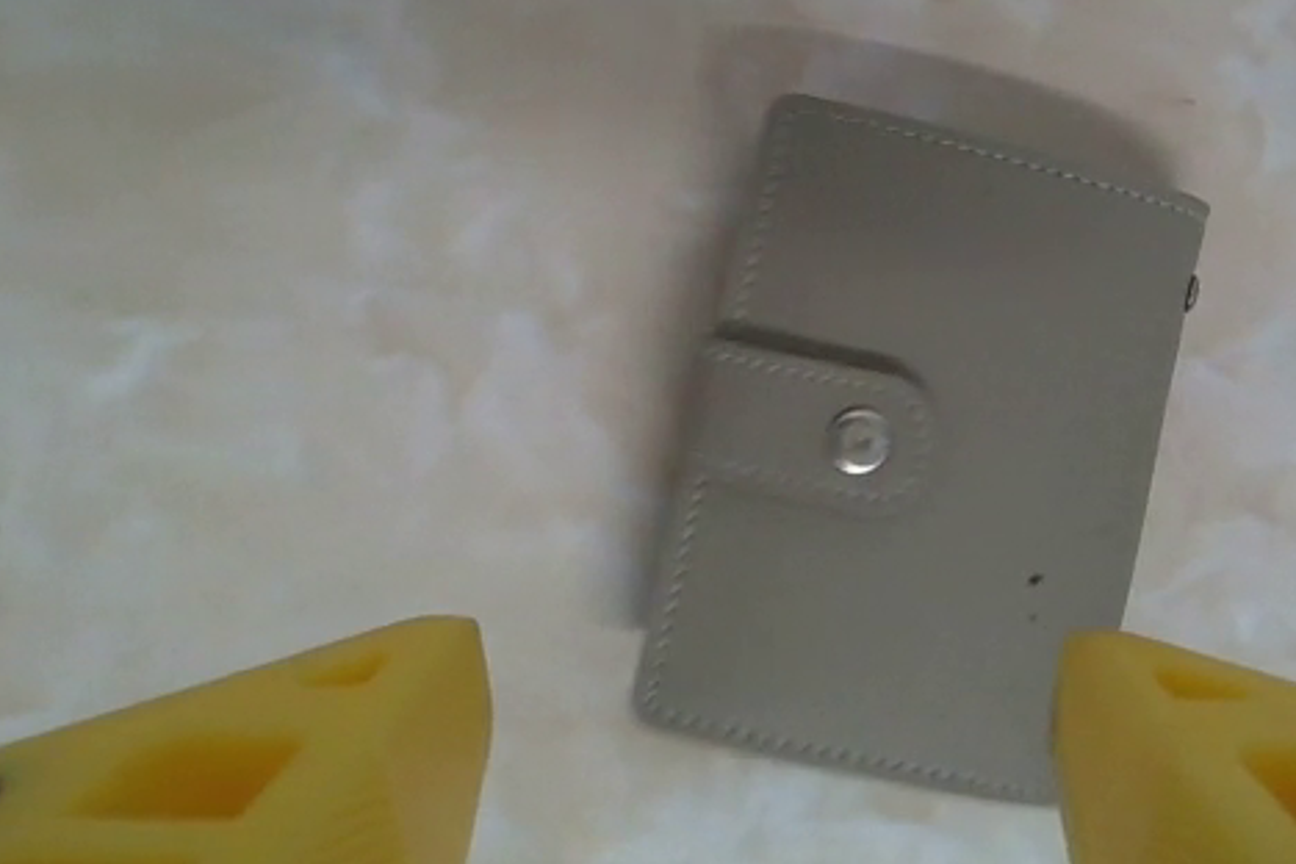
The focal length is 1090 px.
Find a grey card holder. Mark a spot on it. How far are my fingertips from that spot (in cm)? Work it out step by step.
Where the fingertips would meet: at (772, 678), depth ≈ 9.4 cm
Grey card holder: at (937, 355), depth ≈ 17.5 cm
Ahead = object depth - fingertip depth = 17.5 - 9.4 = 8.1 cm
Right of the fingertips ≈ 2.7 cm
Down from the fingertips ≈ -2.2 cm
Distance = √(ahead² + right² + down²) = √(8.1² + 2.7² + (-2.2)²) = 8.8 cm
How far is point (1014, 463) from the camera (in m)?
0.177
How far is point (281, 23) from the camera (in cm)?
18.4
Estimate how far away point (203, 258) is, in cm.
18.1
